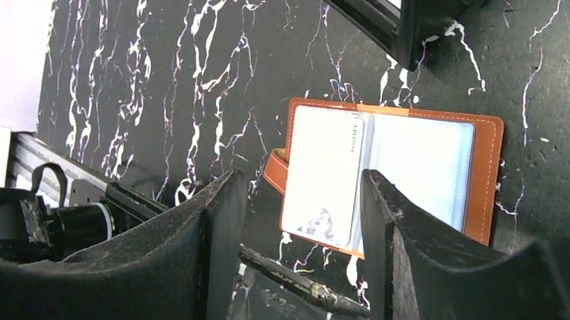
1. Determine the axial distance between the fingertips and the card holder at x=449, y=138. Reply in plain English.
Depth-wise, along the approach, the card holder lies in front of the fingers by 72 millimetres.
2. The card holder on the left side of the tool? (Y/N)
N.
